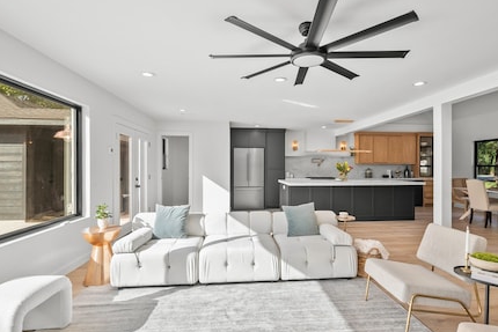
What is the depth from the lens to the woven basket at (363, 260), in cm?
334.4
